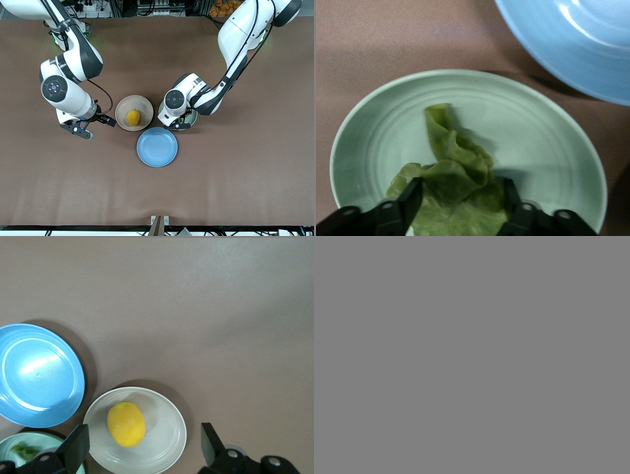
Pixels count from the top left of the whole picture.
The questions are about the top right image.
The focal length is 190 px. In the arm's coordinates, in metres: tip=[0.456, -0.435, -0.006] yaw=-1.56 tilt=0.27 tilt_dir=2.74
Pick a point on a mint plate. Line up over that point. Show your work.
Mint plate: pixel (551, 147)
Where the gripper would land: (462, 192)
Offset right in the picture ≈ 0.066 m
Offset up in the picture ≈ 0.051 m
Picture right, in the arm's axes = (cos(yaw), sin(yaw)) = (cos(-1.56), sin(-1.56)) = (0.011, -1.000)
Picture up, in the arm's axes = (-sin(yaw), cos(yaw)) = (1.000, 0.011)
Move = offset right × picture right + offset up × picture up = 0.066 × (0.011, -1.000) + 0.051 × (1.000, 0.011) = (0.052, -0.065) m
Goal = tip + move = (0.456, -0.435) + (0.052, -0.065) = (0.508, -0.500) m
Length of the move = √(0.052² + (-0.065)²) = 0.083 m
Lined up to begin with (within 0.02 m)? 0.083 ≥ 0.02, so no
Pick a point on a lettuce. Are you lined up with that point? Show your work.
Lettuce: pixel (455, 177)
Where the gripper would land: (462, 192)
Offset right in the picture ≈ 0.001 m
Offset up in the picture ≈ 0.035 m
Picture right, in the arm's axes = (cos(yaw), sin(yaw)) = (cos(-1.56), sin(-1.56)) = (0.011, -1.000)
Picture up, in the arm's axes = (-sin(yaw), cos(yaw)) = (1.000, 0.011)
Move = offset right × picture right + offset up × picture up = 0.001 × (0.011, -1.000) + 0.035 × (1.000, 0.011) = (0.035, -0.001) m
Goal = tip + move = (0.456, -0.435) + (0.035, -0.001) = (0.491, -0.436) m
Length of the move = √(0.035² + (-0.001)²) = 0.035 m
Lined up (within 0.02 m)? 0.035 ≥ 0.02, so no
